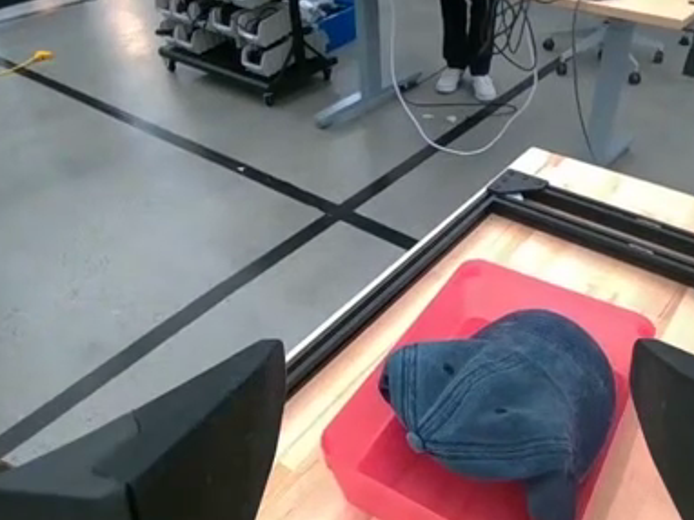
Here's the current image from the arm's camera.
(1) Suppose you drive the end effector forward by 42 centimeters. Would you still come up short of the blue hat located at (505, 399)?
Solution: nope
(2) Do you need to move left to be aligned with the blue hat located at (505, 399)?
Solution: nope
